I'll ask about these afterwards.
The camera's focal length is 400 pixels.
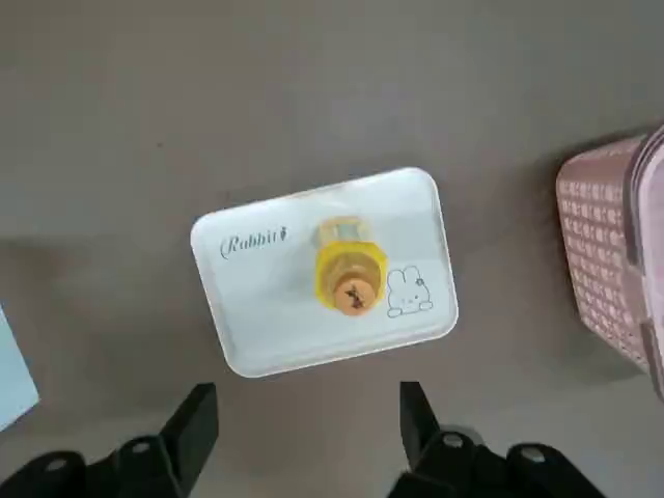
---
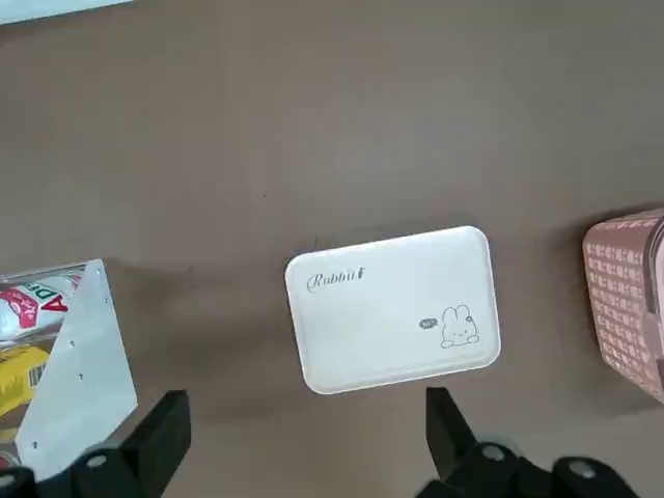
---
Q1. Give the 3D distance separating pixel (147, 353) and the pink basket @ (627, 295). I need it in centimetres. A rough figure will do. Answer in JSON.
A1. {"answer_cm": 67}

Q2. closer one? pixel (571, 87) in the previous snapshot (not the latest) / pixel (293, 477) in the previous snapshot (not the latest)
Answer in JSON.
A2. {"answer": "pixel (571, 87) in the previous snapshot (not the latest)"}

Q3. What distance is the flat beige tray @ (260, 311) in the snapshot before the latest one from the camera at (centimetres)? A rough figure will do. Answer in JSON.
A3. {"answer_cm": 52}

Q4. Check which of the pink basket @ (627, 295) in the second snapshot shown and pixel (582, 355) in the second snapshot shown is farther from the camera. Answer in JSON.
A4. {"answer": "pixel (582, 355) in the second snapshot shown"}

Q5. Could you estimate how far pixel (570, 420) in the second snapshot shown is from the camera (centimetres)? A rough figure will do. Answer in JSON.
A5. {"answer_cm": 64}

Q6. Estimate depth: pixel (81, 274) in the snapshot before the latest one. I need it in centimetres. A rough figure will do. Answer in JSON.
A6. {"answer_cm": 51}

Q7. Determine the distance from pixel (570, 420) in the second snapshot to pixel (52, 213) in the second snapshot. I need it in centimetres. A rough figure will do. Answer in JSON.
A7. {"answer_cm": 86}

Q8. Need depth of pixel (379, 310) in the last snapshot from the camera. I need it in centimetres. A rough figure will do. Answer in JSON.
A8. {"answer_cm": 61}

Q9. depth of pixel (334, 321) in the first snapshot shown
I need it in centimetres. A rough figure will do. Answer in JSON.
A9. {"answer_cm": 52}

